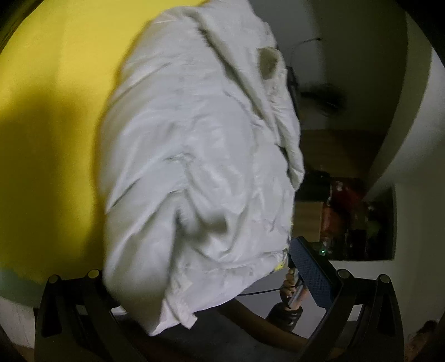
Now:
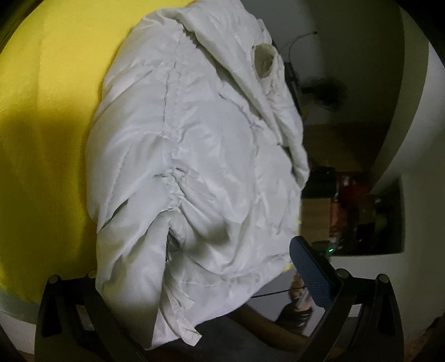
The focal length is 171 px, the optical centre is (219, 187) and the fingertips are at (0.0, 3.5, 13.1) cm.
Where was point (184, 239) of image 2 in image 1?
[187, 222]
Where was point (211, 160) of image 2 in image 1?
[216, 150]
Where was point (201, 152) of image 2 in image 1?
[208, 142]
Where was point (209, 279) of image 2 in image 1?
[206, 266]
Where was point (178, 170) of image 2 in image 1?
[187, 156]
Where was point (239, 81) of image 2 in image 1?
[245, 81]
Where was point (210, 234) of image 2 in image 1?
[210, 221]
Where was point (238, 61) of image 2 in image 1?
[245, 62]
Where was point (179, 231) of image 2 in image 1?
[183, 213]
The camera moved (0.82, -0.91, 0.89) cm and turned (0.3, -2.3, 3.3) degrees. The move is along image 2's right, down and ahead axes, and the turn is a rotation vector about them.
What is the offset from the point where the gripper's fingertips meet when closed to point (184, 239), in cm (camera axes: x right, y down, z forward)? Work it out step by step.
Same point in image 1: (187, 222)
Lens distortion: small
With the camera's turn undone = (187, 222) rotated by (-0.3, 2.3, -3.3) degrees = (196, 224)
Shift in y = 224 - 239 = -15 px
Pixels from centre = 224 - 187 = 37 px
Depth = (focal length * move down - pixels from centre * move ahead) / shift = (171 * (-0.91) - 37 * 0.89) / (-15) = (-155.61 - 32.93) / (-15) = -188.54 / (-15) = 12.6 cm
Right of the camera ≈ -2.7 cm
Down from the camera ≈ 4.0 cm
Offset = (right, down, depth) - fingertips = (-2.7, 4.0, 12.6) - (0.0, 3.5, 13.1) = (-2.7, 0.5, -0.5) cm
Between the fingers? maybe
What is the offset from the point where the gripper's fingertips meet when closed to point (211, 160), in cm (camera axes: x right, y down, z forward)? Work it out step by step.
Same point in image 1: (216, 150)
Lens distortion: small
With the camera's turn undone = (216, 150) rotated by (-0.3, 2.3, -3.3) degrees = (221, 151)
Shift in x = 221 - 211 = 10 px
Pixels from centre = 221 - 219 = 2 px
Depth = (focal length * move right - pixels from centre * move ahead) / shift = (171 * 0.82 - 2 * 0.89) / 10 = (140.22 - 1.78) / 10 = 138.44 / 10 = 13.8 cm
Right of the camera = (x - centre x) * depth / focal length = (211 - 219) * 13.8 / 171 = -0.6 cm
Down from the camera = (y - centre y) * depth / focal length = (160 - 187) * 13.8 / 171 = -2.2 cm
Offset = (right, down, depth) - fingertips = (-0.6, -2.2, 13.8) - (0.0, 3.5, 13.1) = (-0.6, -5.7, 0.7) cm
Between the fingers? no
